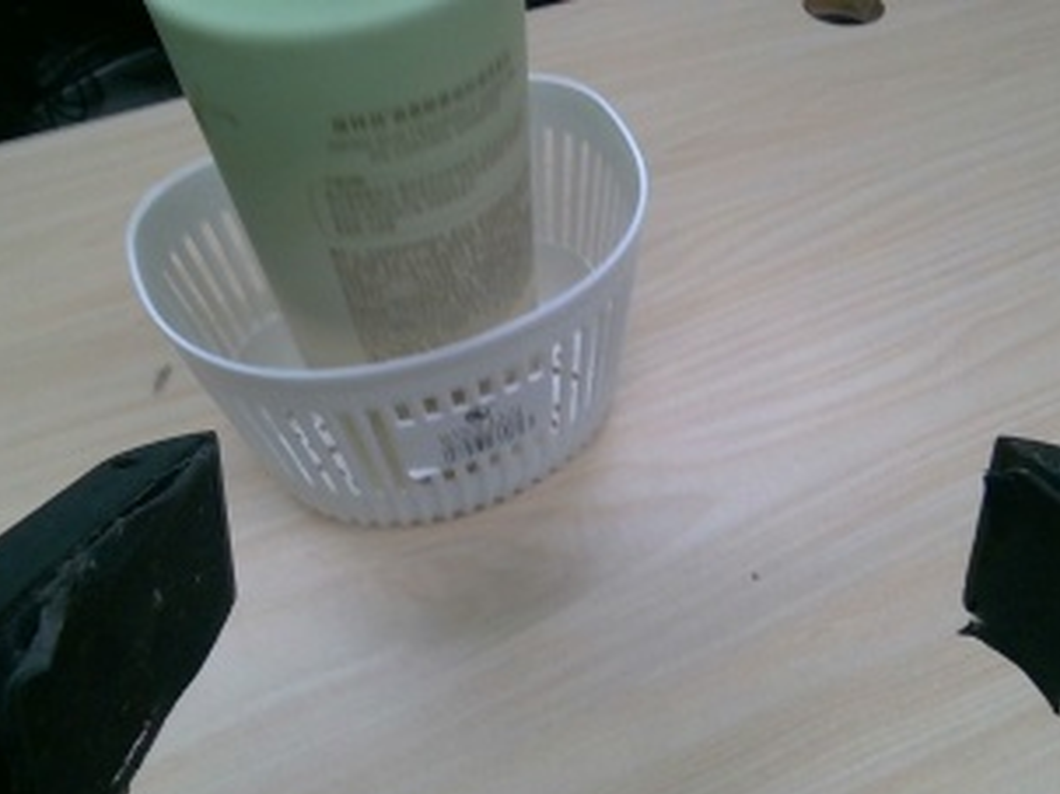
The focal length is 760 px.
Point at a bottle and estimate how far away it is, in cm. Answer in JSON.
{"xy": [355, 96], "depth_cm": 14.3}
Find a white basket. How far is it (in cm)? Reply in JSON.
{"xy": [400, 442], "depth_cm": 22.8}
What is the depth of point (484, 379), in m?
0.21
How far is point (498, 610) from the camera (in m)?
0.26
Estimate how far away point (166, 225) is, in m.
0.24
